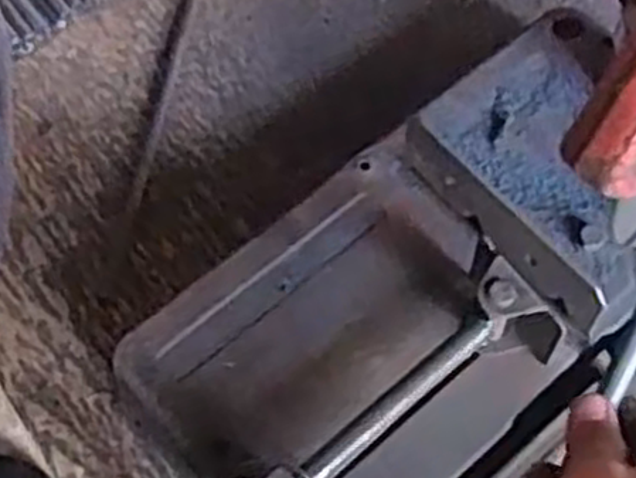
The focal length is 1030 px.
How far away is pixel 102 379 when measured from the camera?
2.442 ft

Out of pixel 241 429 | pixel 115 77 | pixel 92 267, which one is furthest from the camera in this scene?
pixel 115 77

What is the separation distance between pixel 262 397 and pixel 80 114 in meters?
0.320

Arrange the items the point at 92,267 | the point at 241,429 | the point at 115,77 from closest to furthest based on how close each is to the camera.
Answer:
the point at 241,429
the point at 92,267
the point at 115,77

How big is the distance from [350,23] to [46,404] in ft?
1.310

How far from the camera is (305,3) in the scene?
2.899 ft

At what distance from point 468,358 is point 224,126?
0.990 feet

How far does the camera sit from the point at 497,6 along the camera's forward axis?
86.8 centimetres

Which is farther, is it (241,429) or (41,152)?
(41,152)

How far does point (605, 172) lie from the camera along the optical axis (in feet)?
1.046

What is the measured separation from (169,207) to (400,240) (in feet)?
0.683

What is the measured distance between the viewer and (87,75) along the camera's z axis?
0.864 meters

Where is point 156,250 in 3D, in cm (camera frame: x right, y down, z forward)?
(-12.4, 0.8, 78.8)

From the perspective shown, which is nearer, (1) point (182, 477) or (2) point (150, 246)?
(1) point (182, 477)

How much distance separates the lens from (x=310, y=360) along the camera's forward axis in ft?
2.174

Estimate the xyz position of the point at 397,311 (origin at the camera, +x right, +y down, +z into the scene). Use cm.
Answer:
(5.2, 4.7, 66.9)

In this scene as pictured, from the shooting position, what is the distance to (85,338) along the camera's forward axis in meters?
0.758

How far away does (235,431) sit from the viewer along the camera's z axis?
64.6cm

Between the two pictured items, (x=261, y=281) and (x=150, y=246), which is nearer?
(x=261, y=281)

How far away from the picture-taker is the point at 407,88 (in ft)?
2.746

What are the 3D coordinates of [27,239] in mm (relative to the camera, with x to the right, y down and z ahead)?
(-224, 0, 794)

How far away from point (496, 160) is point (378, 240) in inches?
4.18

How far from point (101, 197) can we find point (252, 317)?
19.9 centimetres
